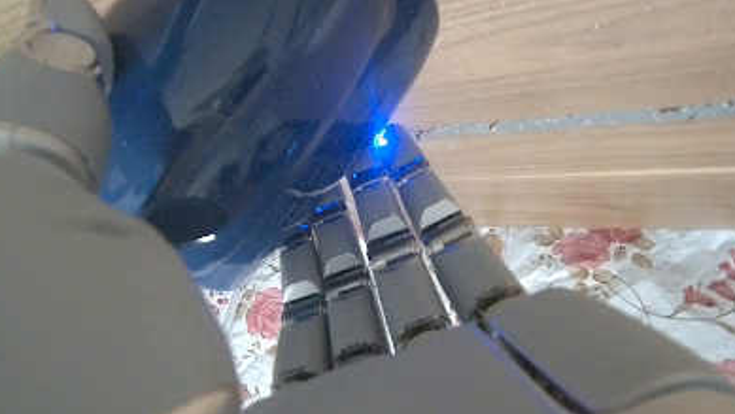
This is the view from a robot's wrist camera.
The spot at pixel column 609, row 224 lies at roughly 53 cm from the camera.
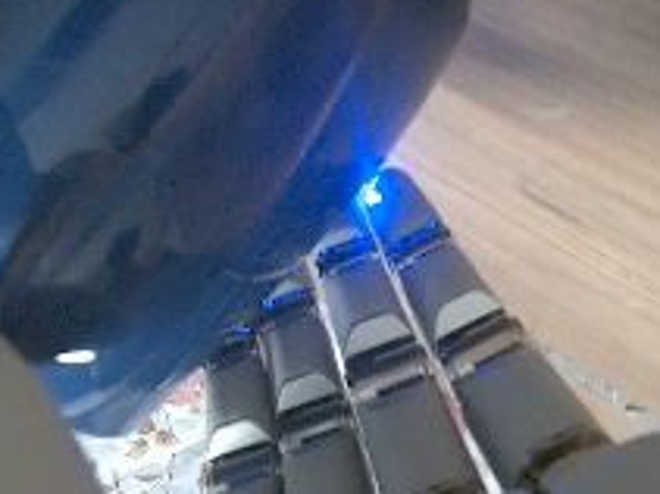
The spot at pixel column 505, row 51 lies at roughly 20 cm from the camera.
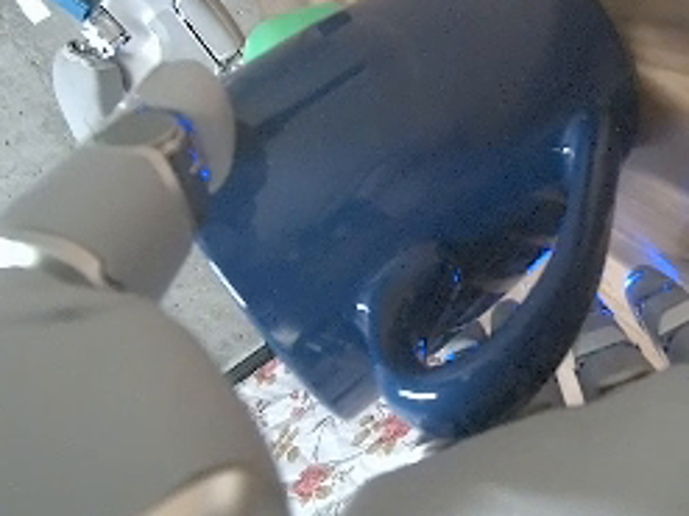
The spot at pixel column 665, row 126 lies at roughly 15 cm from the camera.
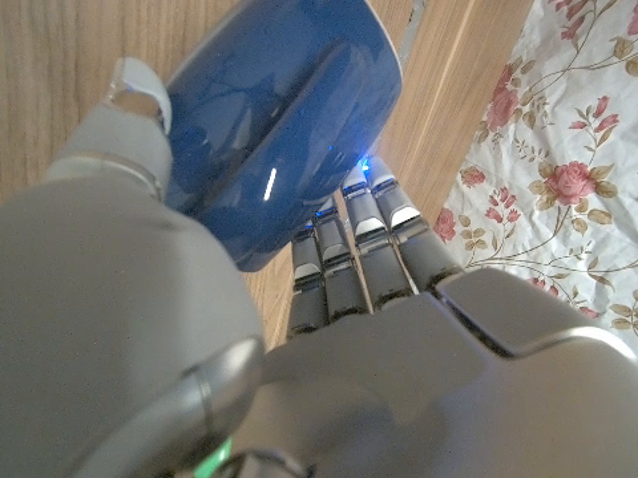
The spot at pixel column 182, row 55 lies at roughly 21 cm from the camera.
